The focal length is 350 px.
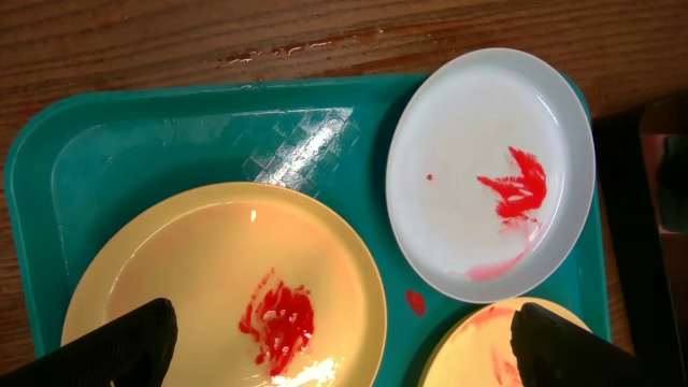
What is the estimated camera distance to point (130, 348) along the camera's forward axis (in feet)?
0.247

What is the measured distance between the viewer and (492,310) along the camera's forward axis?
0.276m

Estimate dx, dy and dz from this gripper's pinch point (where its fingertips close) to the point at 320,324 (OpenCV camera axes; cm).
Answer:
(-1.6, 5.5, 14.5)

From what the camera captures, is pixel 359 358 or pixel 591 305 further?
pixel 591 305

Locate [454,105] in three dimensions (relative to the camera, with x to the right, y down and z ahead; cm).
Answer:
(7.9, -6.5, 25.4)

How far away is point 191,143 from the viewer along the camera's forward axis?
0.219 meters

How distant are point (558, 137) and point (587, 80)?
85 millimetres

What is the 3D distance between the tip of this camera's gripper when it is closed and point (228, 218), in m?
0.143

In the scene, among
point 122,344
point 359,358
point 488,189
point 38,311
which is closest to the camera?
point 122,344

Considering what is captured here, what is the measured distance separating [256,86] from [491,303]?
0.228 meters

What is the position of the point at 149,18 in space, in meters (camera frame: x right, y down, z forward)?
(-0.121, -0.109, 0.213)

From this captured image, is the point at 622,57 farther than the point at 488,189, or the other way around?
the point at 622,57

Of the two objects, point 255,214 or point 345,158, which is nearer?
point 255,214

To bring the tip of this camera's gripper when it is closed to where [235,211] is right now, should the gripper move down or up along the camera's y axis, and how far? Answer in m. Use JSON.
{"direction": "up", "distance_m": 0.023}

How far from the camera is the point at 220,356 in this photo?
0.223m

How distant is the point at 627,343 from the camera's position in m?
0.340

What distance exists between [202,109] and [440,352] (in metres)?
0.234

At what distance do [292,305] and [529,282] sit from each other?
186mm

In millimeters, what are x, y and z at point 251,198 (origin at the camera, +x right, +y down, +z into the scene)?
(-59, 2, 216)

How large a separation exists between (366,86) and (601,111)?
0.241m

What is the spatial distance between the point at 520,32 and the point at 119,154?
32.0 centimetres

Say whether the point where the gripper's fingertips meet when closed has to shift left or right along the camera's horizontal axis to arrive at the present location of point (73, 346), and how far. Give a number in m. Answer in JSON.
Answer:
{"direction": "left", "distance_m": 0.050}

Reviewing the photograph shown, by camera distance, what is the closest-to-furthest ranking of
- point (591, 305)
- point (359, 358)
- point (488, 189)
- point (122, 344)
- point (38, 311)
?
point (122, 344) < point (38, 311) < point (359, 358) < point (488, 189) < point (591, 305)

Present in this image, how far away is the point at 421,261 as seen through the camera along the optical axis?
25.4 cm

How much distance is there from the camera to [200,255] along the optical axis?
0.708 ft

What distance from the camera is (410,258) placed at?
0.241m

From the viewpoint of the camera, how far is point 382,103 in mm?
256
